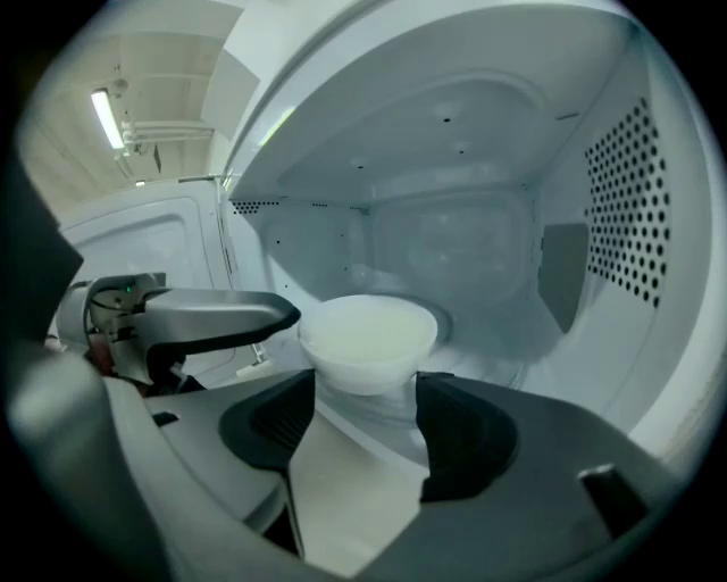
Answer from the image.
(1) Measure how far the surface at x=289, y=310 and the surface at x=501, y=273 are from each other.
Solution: approx. 27.6 centimeters
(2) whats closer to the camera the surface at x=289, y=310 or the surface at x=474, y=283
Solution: the surface at x=289, y=310
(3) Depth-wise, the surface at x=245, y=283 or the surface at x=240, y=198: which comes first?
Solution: the surface at x=240, y=198
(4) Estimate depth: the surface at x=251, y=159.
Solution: approx. 8.9 centimeters
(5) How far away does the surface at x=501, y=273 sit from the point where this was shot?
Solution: approx. 21.5 centimeters
